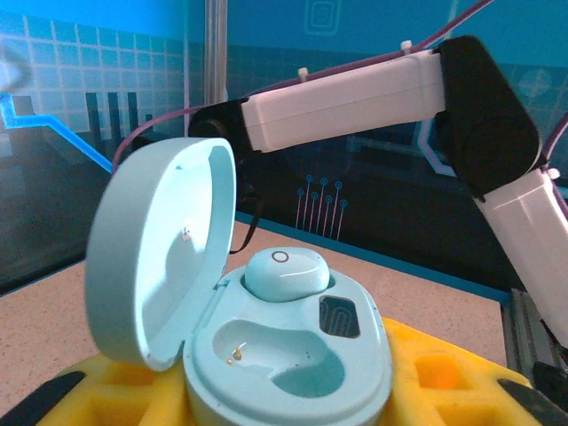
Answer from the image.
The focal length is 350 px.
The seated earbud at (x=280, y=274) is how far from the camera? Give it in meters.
0.080 m
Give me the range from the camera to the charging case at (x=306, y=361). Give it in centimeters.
6.3 cm
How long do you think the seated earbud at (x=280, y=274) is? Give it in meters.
0.021 m
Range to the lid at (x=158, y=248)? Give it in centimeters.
6.6 cm
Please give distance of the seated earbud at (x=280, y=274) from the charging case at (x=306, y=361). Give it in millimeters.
22 mm
